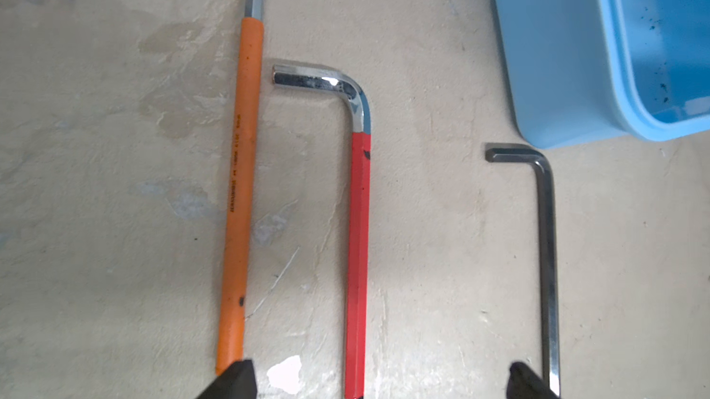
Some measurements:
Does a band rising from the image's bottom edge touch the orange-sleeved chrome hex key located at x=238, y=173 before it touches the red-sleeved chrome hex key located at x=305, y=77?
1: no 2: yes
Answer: 2: yes
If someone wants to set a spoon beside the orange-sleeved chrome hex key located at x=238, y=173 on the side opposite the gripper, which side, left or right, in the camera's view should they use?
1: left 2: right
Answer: 1: left
